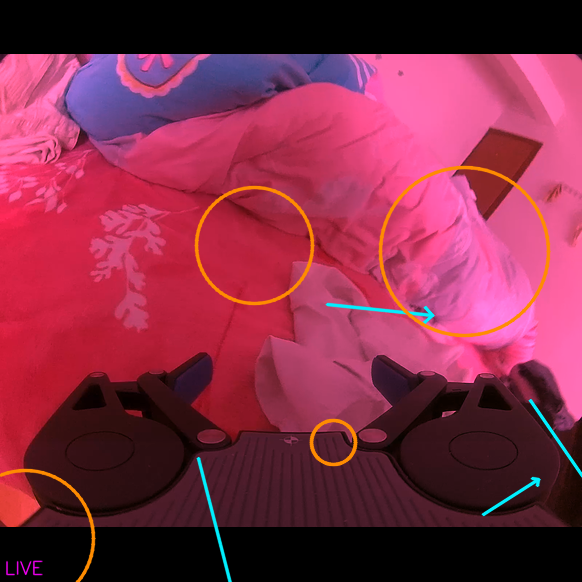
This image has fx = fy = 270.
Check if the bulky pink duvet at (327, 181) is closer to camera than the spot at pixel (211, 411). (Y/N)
N
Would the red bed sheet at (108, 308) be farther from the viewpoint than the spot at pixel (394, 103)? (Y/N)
N
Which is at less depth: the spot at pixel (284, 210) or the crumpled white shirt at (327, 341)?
crumpled white shirt at (327, 341)
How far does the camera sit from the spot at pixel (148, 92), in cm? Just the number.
20.5
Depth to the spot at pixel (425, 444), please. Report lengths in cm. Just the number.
5.5
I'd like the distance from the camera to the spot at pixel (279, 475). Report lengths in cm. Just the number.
4.9
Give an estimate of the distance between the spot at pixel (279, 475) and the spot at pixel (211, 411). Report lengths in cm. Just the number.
12.0
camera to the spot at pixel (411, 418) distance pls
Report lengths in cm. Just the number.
6.8
